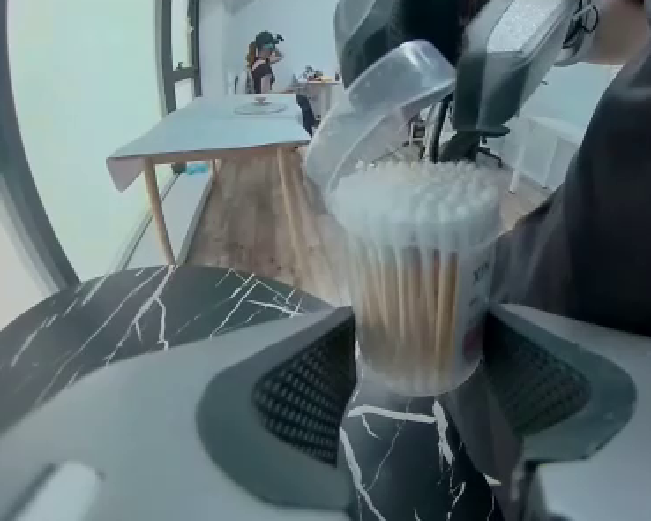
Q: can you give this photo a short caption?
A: gripper holding a tub of cotton swabs
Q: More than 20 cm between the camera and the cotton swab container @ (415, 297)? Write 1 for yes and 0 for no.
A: 0
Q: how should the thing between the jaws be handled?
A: keep it upright and squeeze gently so nothing spills out of the open top.
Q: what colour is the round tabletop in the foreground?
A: black with white veins
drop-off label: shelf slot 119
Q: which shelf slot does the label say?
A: slot 119
